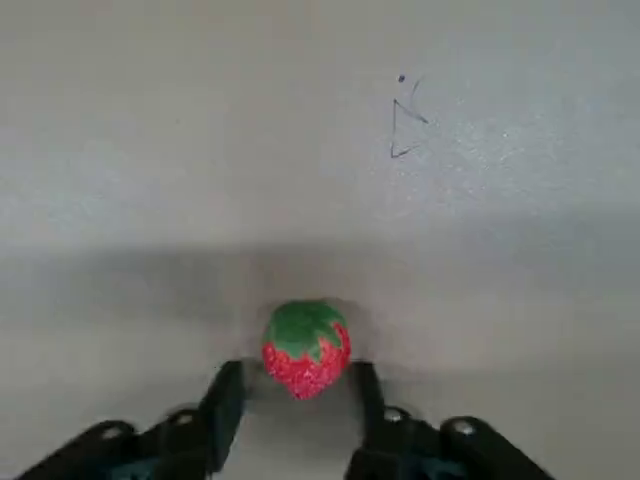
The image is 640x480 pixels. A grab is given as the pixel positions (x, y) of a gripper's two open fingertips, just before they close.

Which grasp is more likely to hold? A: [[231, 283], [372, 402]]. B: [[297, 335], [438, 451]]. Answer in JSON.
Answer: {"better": "A", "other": "finger_hits_object"}

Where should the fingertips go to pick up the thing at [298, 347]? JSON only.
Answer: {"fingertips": [[239, 322], [376, 352]]}

